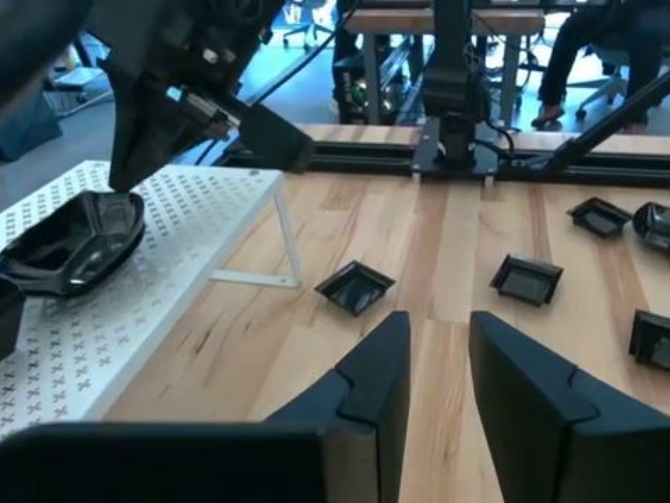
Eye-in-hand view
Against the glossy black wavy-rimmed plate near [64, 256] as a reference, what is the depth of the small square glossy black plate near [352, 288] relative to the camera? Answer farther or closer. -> farther
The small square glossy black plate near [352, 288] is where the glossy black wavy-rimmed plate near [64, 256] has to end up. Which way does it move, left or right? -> right
